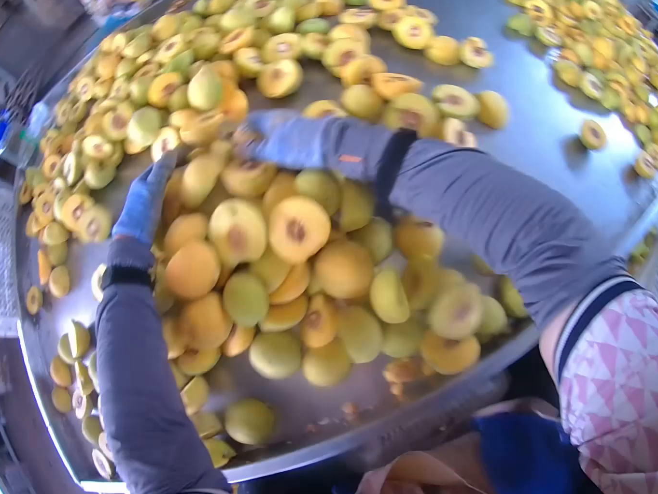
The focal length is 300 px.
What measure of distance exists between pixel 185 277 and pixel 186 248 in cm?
3.2

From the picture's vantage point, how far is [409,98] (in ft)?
1.241

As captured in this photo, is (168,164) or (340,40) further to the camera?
(340,40)

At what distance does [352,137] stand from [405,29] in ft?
1.117

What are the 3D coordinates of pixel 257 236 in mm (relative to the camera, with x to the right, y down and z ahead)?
(-75, -11, 305)

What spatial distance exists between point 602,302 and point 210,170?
15.54 inches

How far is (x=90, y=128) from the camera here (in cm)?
38.6

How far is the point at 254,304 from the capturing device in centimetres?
31.6

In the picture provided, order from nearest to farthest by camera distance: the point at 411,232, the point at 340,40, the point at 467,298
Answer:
the point at 467,298, the point at 411,232, the point at 340,40

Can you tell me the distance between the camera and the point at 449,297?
11.89 inches

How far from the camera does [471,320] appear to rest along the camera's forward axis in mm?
302

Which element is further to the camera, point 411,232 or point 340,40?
point 340,40

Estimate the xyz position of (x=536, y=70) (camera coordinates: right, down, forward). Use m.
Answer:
(0.429, -0.376, 0.424)

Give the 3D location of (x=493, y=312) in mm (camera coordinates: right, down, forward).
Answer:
(197, 79, 310)

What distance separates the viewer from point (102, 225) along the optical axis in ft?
1.404

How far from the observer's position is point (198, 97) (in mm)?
386

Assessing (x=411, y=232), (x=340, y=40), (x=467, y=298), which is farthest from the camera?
(x=340, y=40)

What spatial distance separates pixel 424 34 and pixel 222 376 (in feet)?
2.273

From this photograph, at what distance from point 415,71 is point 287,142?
33.4 cm

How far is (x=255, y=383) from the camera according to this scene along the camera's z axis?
474 millimetres

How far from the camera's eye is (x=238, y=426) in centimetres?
32.5

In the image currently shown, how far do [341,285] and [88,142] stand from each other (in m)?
0.531
